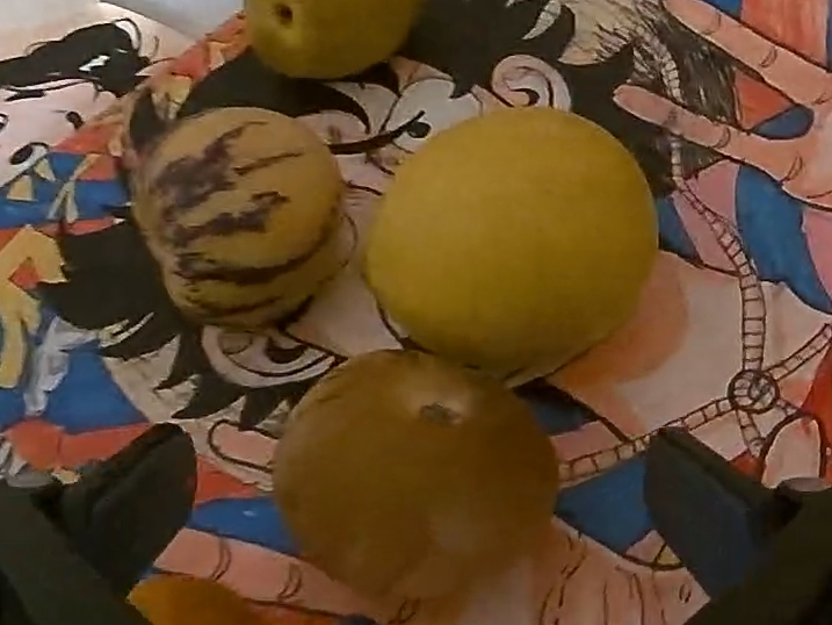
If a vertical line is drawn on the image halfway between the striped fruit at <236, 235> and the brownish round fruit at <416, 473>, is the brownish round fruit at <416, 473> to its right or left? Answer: Right.
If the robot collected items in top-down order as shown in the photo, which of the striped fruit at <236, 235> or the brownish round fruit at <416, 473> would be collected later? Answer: The brownish round fruit.
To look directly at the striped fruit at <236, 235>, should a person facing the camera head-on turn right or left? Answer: Right.
